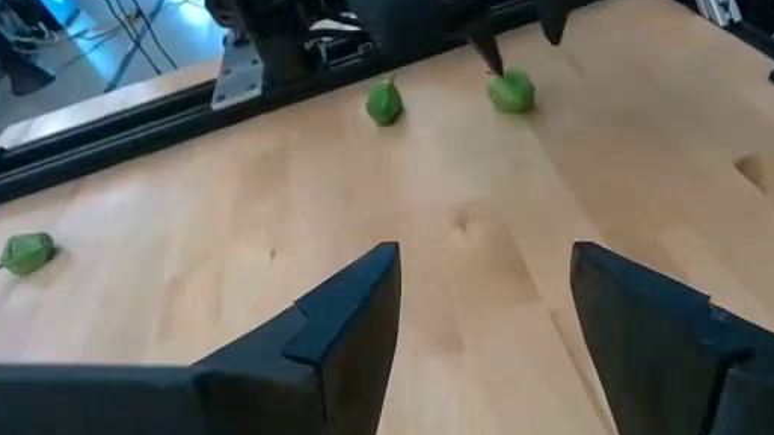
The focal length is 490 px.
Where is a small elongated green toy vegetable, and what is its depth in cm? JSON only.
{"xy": [27, 249], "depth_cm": 37.4}
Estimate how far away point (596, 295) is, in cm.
9.3
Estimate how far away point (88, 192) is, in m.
0.45
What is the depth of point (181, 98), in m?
0.50
